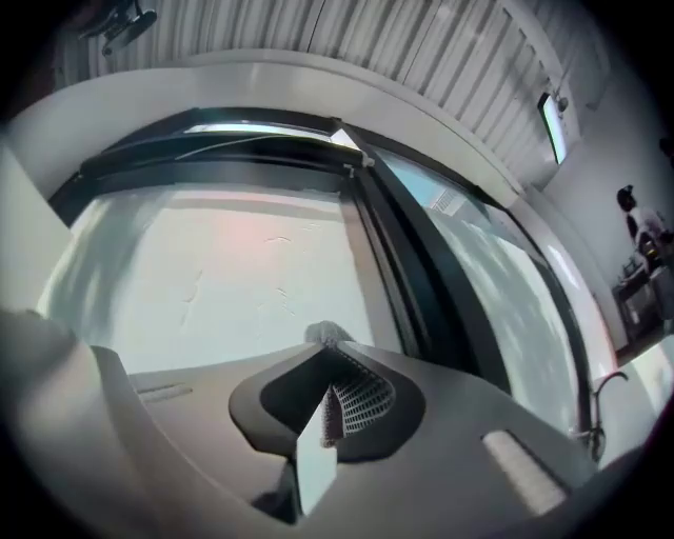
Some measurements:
depth at the surface at <329, 215>:
31.2 cm
camera-to-surface at <265, 202> distance:
28.6 cm
the surface at <440, 288> range from camera:
14.1 cm
camera-to-surface at <322, 313> distance:
19.8 cm
the surface at <213, 327> camera distance:
15.0 cm
more distant of the surface at <456, 164> / the surface at <351, 273>:
the surface at <456, 164>
d(the surface at <265, 202>, the surface at <322, 313>):
23.8 cm
